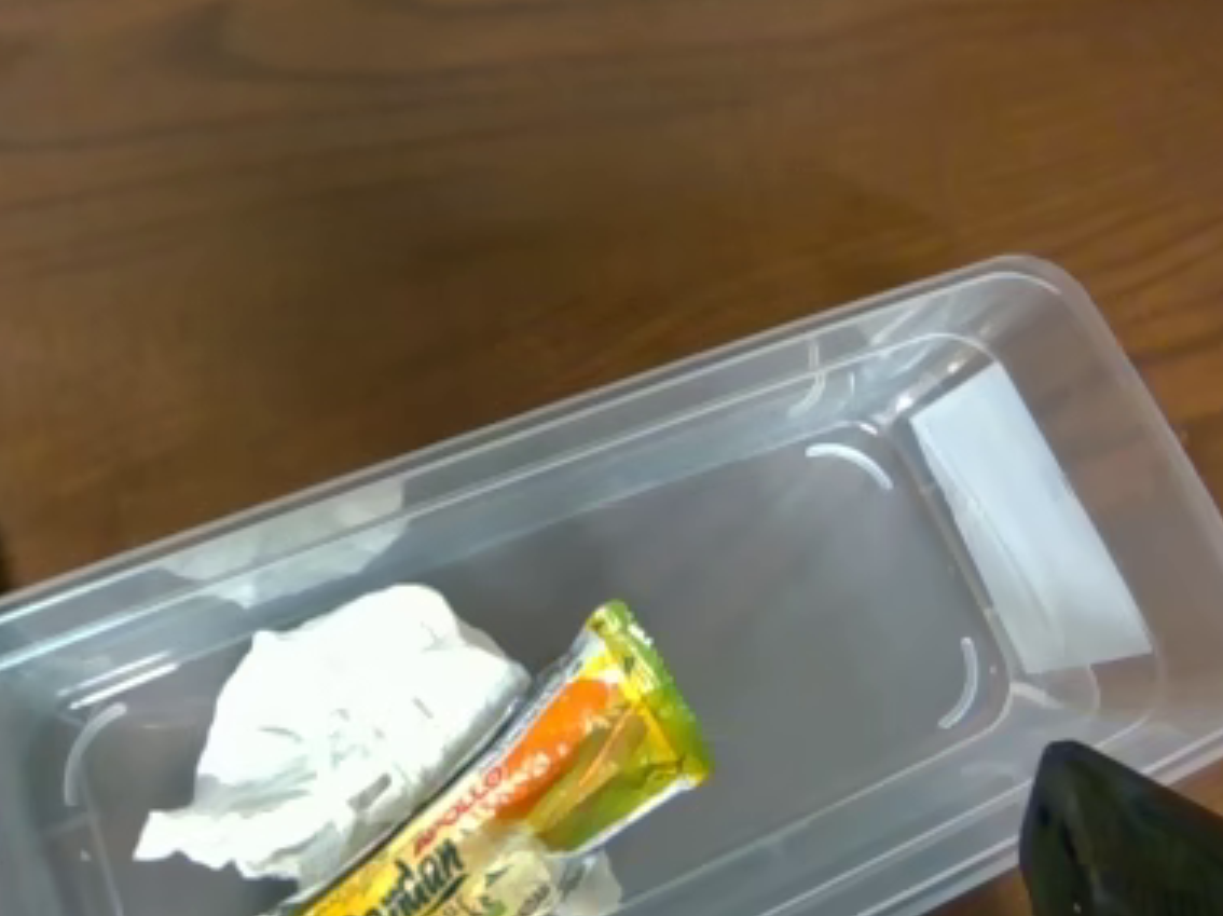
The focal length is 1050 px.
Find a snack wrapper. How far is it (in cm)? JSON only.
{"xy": [600, 752], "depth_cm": 28.1}
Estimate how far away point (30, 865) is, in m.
0.289
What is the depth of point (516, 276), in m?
0.370
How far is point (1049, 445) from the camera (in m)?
0.291
